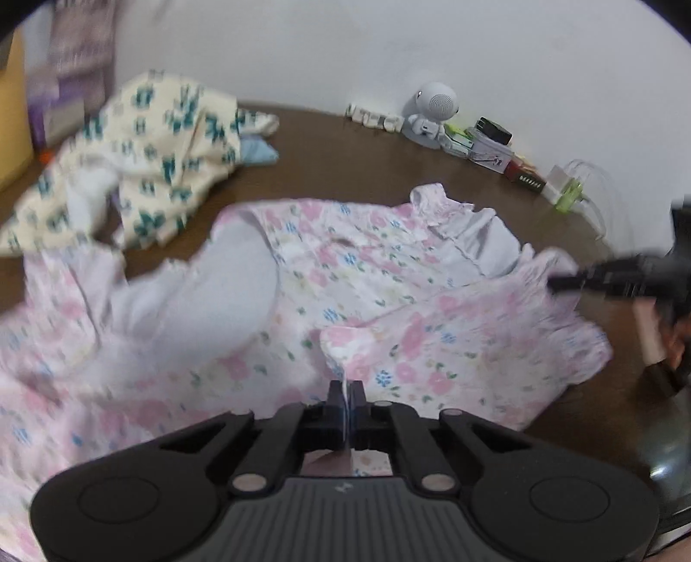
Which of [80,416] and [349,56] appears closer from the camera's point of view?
[80,416]

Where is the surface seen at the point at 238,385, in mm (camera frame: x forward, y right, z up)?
(169, -60, -40)

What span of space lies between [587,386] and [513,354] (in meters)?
0.12

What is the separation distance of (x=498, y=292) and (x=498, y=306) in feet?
0.04

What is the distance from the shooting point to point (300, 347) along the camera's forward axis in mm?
196

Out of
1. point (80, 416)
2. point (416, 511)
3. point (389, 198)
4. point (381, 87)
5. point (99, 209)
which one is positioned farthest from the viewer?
point (381, 87)

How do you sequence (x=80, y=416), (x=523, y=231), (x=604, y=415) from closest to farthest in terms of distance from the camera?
(x=80, y=416), (x=604, y=415), (x=523, y=231)

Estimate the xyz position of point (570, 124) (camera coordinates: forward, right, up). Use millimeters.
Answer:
(567, 579, 489)

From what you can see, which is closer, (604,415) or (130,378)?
(130,378)

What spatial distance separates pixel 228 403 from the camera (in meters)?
0.16

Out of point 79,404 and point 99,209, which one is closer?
point 79,404

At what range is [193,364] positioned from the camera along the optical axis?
0.550 feet

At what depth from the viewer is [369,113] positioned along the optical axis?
0.52 meters

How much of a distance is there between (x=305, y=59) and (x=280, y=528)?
64.6 centimetres

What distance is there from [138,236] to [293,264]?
0.410ft

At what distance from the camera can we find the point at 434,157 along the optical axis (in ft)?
1.70

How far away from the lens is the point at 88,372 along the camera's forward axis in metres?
0.14

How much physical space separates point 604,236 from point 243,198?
3.096ft

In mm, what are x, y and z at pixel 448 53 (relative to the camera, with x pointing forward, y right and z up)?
(454, 202, 513)

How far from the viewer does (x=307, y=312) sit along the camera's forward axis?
21.4cm

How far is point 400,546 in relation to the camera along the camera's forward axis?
0.140 ft

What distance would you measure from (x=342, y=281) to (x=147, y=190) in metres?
0.18

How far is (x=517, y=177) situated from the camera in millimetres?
590
